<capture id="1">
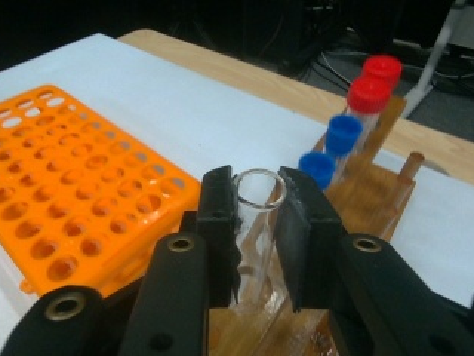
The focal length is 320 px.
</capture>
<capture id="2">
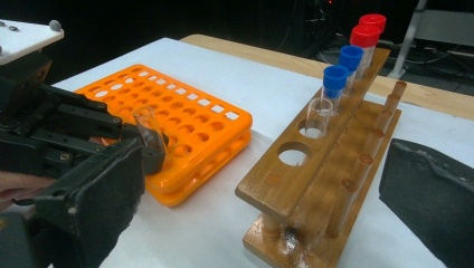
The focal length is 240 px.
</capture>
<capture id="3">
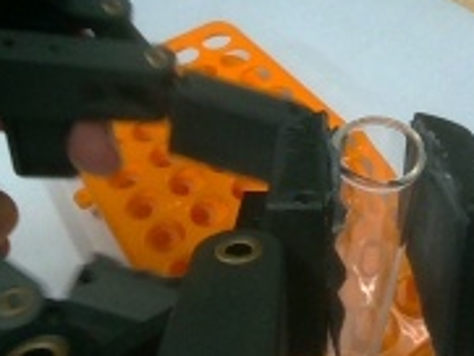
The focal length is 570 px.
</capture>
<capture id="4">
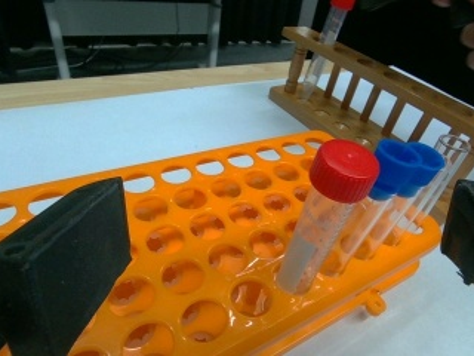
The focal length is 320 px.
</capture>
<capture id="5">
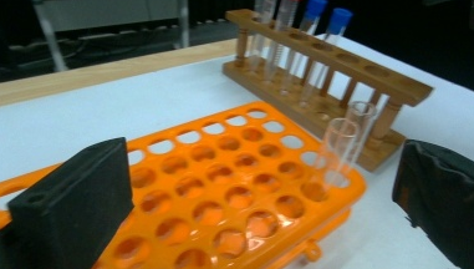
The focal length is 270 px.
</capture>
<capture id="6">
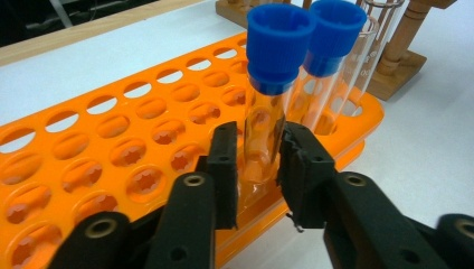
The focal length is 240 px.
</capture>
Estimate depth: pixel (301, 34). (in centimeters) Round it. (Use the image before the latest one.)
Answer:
30 centimeters
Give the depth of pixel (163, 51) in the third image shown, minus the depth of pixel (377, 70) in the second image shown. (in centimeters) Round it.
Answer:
-9 centimeters
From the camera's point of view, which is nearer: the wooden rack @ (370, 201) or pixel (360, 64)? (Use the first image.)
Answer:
the wooden rack @ (370, 201)
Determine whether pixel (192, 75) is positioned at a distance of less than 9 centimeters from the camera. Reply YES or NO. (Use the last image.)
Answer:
NO
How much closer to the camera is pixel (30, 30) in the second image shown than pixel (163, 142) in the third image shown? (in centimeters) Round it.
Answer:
14 centimeters
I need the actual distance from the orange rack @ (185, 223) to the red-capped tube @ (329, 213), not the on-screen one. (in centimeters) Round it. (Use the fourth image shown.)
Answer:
8 centimeters
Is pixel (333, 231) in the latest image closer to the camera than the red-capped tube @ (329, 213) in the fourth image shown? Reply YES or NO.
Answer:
YES
